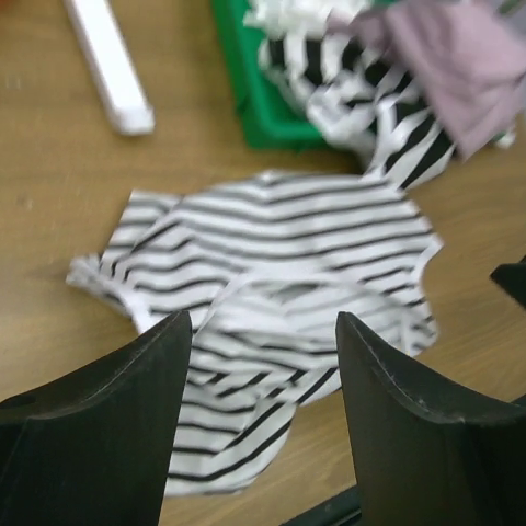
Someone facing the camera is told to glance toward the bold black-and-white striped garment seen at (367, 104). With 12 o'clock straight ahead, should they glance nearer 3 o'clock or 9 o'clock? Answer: 9 o'clock.
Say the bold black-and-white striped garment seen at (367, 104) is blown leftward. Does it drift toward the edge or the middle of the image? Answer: The middle.
